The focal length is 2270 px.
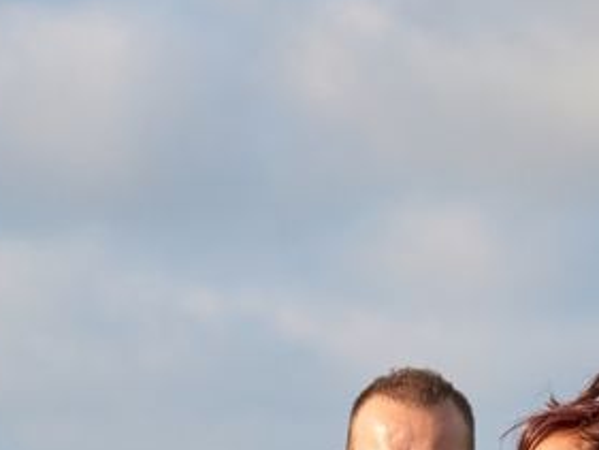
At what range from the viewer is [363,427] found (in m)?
5.75

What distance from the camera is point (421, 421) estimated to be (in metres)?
5.70

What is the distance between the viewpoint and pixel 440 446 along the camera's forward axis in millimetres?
5700

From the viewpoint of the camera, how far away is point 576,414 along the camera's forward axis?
4926mm

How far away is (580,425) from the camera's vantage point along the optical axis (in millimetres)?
4929

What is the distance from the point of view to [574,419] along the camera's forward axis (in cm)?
493

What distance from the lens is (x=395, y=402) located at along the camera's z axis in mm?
5731
